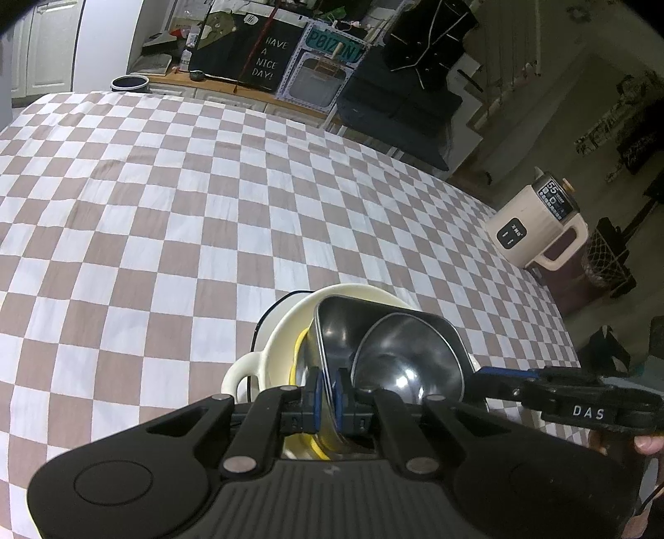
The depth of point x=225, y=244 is 11.8 inches.
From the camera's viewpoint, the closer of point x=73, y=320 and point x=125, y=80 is point x=73, y=320.
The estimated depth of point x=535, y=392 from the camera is 6.4 inches.
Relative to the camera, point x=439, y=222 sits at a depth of 21.1 inches.
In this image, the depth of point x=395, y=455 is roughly 2.5 inches.
